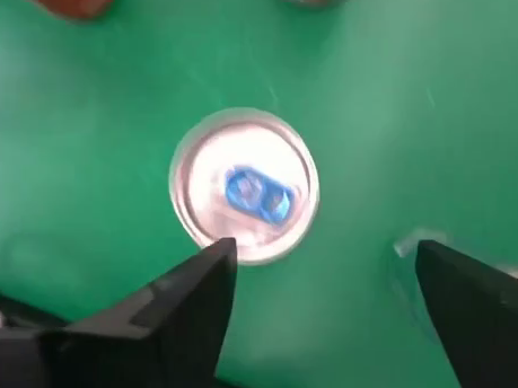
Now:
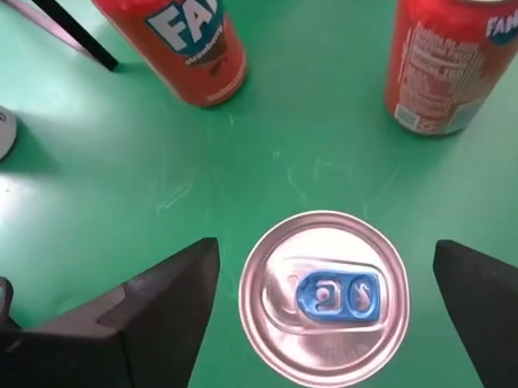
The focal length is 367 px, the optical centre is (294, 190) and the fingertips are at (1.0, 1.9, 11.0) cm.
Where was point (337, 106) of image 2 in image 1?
out of view
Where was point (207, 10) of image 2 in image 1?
out of view
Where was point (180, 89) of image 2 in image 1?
[49, 4]
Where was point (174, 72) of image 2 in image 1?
out of view
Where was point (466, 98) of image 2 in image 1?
out of view
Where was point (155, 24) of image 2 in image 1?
out of view
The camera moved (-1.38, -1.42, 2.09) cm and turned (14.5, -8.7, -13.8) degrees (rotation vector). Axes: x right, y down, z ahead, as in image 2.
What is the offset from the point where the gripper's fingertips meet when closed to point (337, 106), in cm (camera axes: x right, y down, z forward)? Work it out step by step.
Match in image 1: out of view, so can't triangulate
Estimated depth ≈ 27.0 cm
Right of the camera = (x - centre x) * depth / focal length = (337 - 294) * 27.0 / 367 = 3.2 cm
Down from the camera = (y - centre y) * depth / focal length = (106 - 190) * 27.0 / 367 = -6.2 cm
From the fingertips = (right, down, depth) - fingertips = (3.2, -6.2, 27.0) - (1.0, 1.9, 11.0) = (2.2, -8.1, 16.0) cm
If I closed now, would that point be between the fingertips? no
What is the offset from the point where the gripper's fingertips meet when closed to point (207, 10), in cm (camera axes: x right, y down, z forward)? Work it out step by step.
Match in image 1: out of view, so can't triangulate
Estimated depth ≈ 21.7 cm
Right of the camera = (x - centre x) * depth / focal length = (207 - 294) * 21.7 / 367 = -5.1 cm
Down from the camera = (y - centre y) * depth / focal length = (10 - 190) * 21.7 / 367 = -10.6 cm
From the fingertips = (right, down, depth) - fingertips = (-5.1, -10.6, 21.7) - (1.0, 1.9, 11.0) = (-6.1, -12.5, 10.7) cm
If I closed now, would that point be between the fingertips? no
